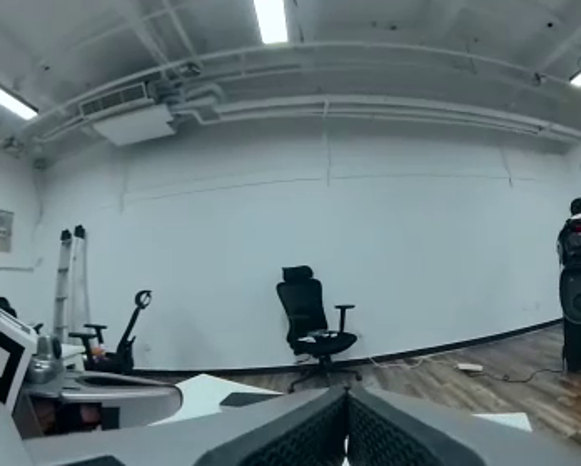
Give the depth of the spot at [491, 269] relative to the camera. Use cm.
Looks like 236.5 cm.
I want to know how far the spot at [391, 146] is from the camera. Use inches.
Close to 107.8 in.
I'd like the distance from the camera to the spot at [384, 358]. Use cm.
I'd estimate 237.7 cm.
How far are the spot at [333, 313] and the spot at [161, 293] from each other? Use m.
Looks like 1.909 m.
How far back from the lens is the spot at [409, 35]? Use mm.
Somewhere near 2336 mm.
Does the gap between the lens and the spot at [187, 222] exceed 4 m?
no
